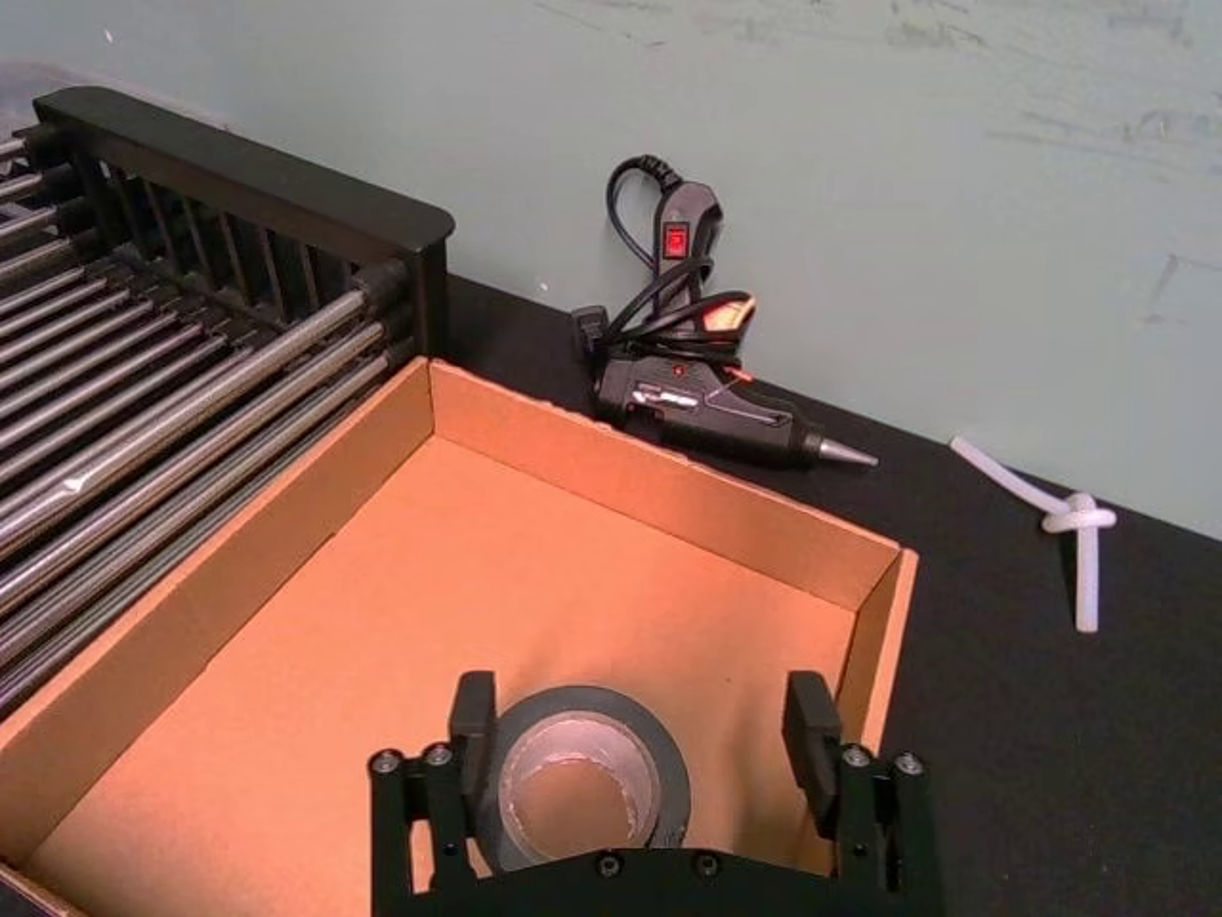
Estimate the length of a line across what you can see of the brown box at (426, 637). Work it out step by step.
Actual size ≈ 23.0 cm
Opposite edges: (98, 640), (902, 633)
Apparent size = √((902 − 98)² + (640 − 633)²) = 804 px
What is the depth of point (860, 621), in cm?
27.1
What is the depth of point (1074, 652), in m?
0.278
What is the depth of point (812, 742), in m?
0.162
